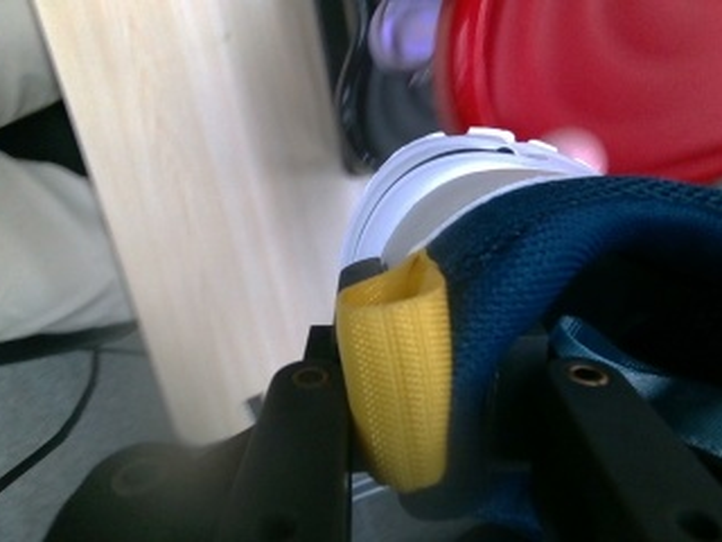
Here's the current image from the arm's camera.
The distance from the camera to the surface at 472,414 is 7.9 cm.
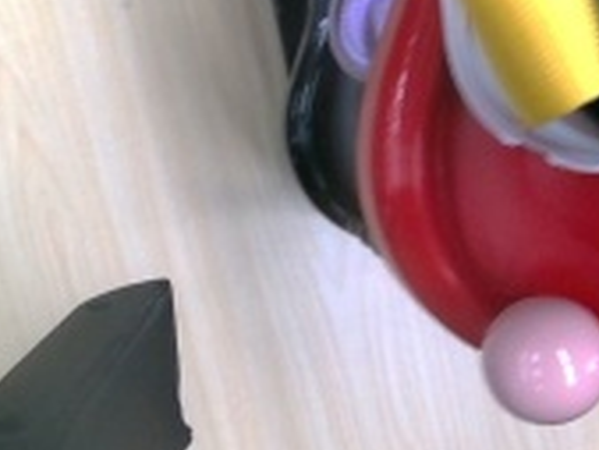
The distance from the camera to the pink ball at 547,356 is 17.1 cm.
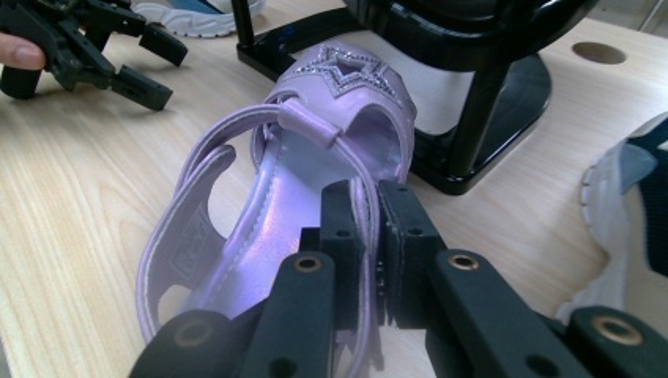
The distance from the camera to the sandal at 235,260 is 12.6 cm.
